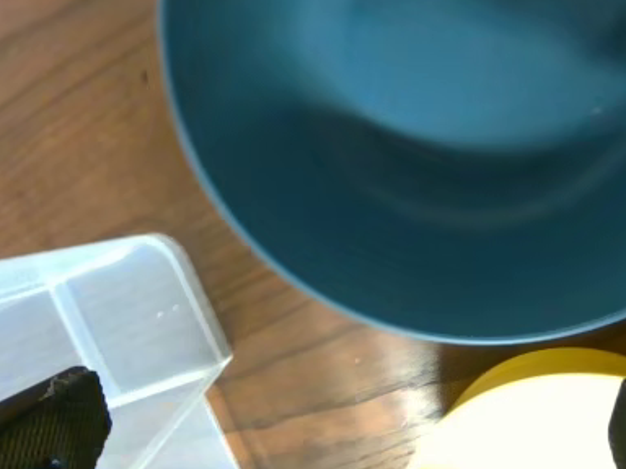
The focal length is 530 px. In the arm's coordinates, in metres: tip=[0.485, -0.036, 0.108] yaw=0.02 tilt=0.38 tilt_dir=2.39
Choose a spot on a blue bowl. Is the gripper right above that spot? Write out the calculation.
Blue bowl: at (509, 119)
Spot straight below the gripper: (403, 320)
Error right in the picture: about 0.026 m
Error up in the picture: about 0.056 m
Picture right, in the arm's axes = (cos(yaw), sin(yaw)) = (cos(0.02), sin(0.02)) = (1.000, 0.020)
Picture up, in the arm's axes = (-sin(yaw), cos(yaw)) = (-0.020, 1.000)
Move = error right * picture right + error up * picture up = 0.026 * (1.000, 0.020) + 0.056 * (-0.020, 1.000) = (0.025, 0.057) m
Target = tip + move = (0.485, -0.036) + (0.025, 0.057) = (0.510, 0.021) m
Length of the move = sqrt(0.025^2 + 0.057^2) = 0.062 m
Lined up (within 0.02 m)? 0.062 >= 0.02, so no
